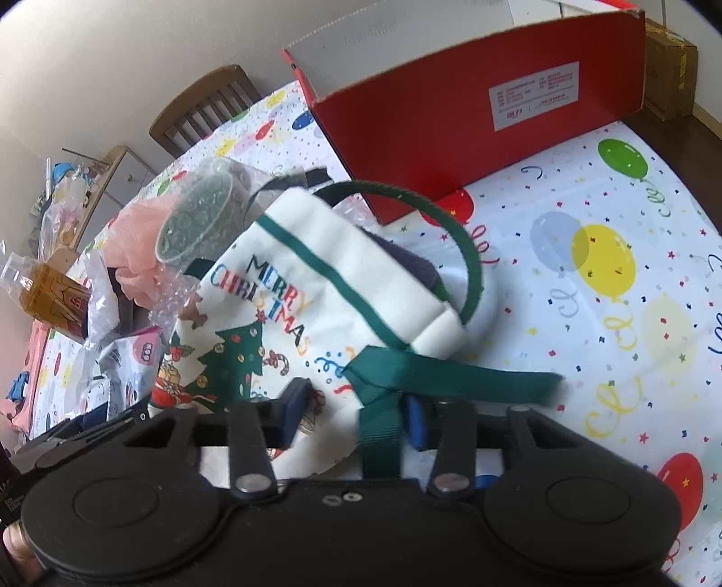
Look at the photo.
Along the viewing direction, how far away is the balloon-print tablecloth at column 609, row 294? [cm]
14.9cm.
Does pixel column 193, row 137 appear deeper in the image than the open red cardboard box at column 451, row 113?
Yes.
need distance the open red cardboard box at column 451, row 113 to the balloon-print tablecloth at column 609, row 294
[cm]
13.8cm.
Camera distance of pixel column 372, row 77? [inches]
5.5in.
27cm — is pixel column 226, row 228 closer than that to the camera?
Yes.
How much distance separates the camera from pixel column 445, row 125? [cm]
17.4cm.
